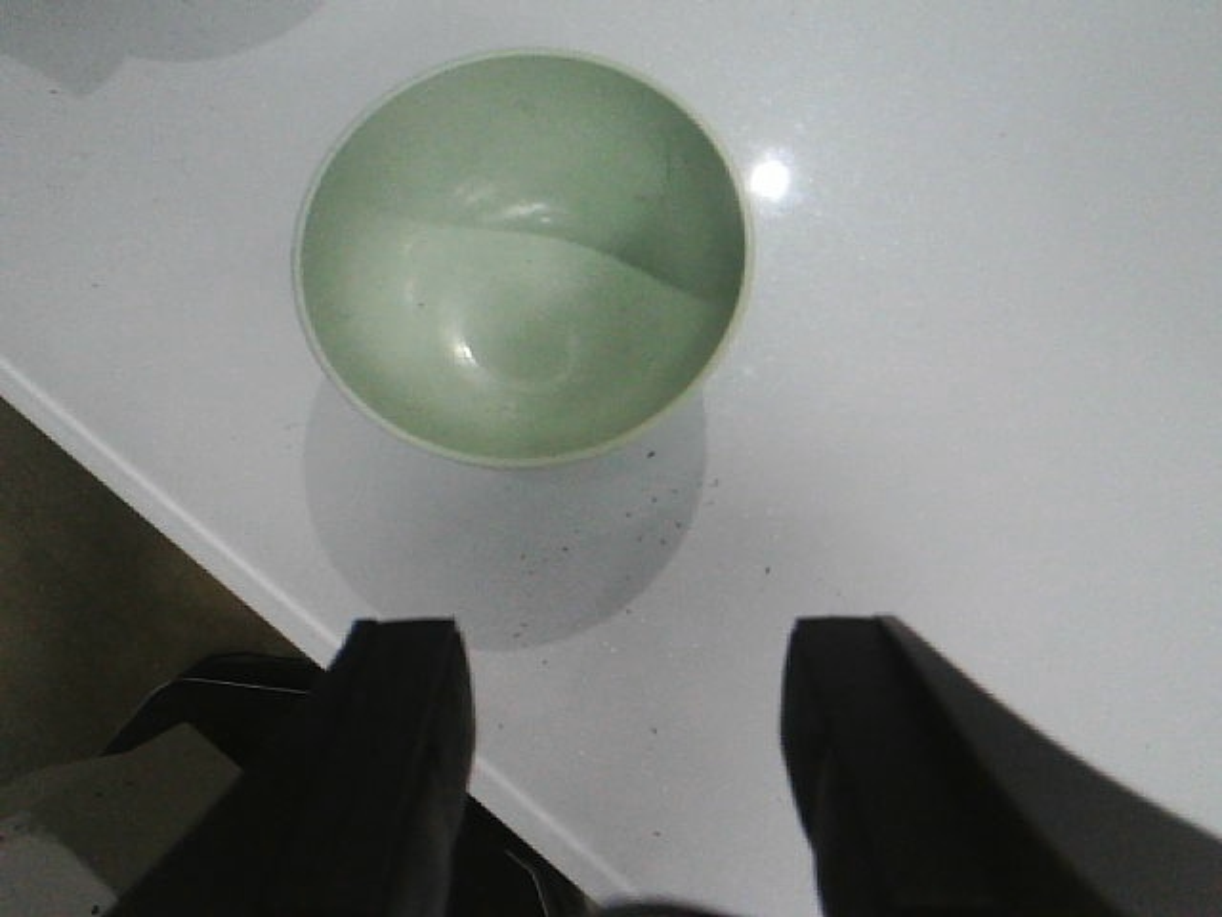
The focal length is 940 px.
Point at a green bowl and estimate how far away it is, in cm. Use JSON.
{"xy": [520, 258], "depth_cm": 32.5}
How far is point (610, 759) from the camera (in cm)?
29.9
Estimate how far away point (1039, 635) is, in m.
0.306
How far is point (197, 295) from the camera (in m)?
0.346
